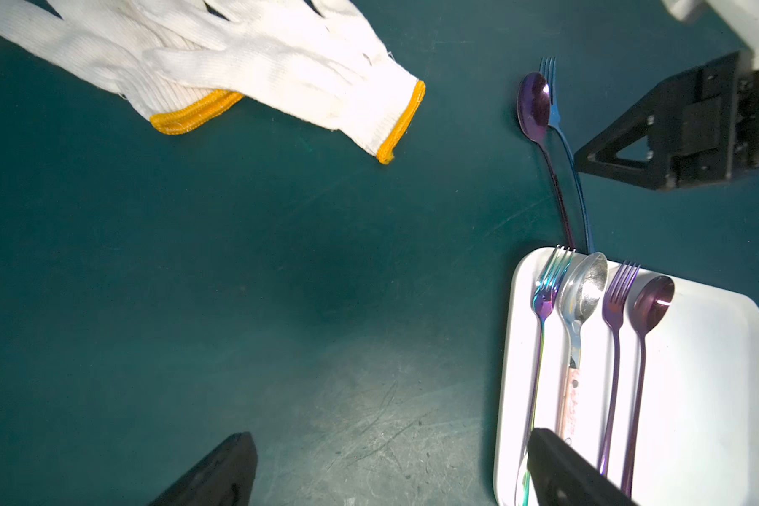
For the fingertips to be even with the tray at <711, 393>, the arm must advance 14.0 cm.
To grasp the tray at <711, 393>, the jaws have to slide right.
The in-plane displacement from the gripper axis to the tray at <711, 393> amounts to 32.6 cm right and 15.3 cm down.
